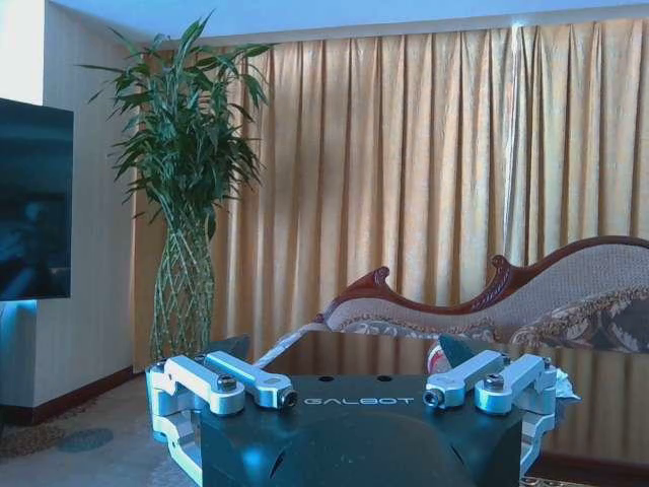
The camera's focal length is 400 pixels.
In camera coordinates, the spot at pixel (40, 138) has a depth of 1.89 m.
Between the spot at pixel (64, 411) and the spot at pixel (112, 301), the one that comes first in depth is the spot at pixel (64, 411).
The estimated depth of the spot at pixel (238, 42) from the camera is 2.60 m.
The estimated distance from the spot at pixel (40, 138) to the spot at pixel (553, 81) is 2.80 m.
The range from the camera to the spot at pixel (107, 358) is 2.59 m.
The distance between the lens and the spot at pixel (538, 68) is 2.37 m.
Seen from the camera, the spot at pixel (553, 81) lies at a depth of 2.36 m.
